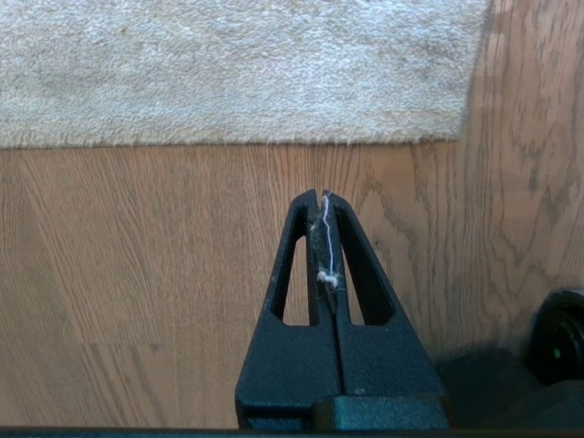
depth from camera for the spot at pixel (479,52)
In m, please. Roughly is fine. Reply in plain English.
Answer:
I'd estimate 0.39 m.
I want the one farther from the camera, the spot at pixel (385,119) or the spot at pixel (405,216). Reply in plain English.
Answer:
The spot at pixel (405,216) is the more distant one.
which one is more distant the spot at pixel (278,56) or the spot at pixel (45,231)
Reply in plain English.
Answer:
The spot at pixel (45,231) lies farther out.
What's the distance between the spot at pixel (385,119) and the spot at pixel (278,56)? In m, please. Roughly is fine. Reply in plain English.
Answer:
My estimate is 0.12 m.
